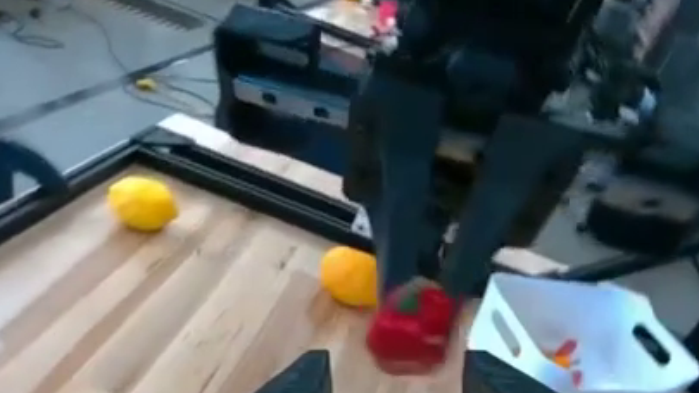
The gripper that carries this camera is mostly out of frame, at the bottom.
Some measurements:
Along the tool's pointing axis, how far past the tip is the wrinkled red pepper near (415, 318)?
Around 1.6 in.
